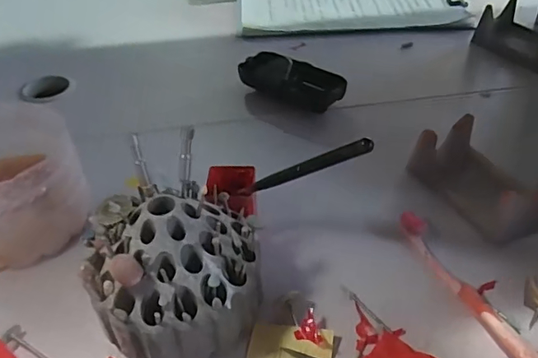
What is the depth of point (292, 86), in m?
0.495
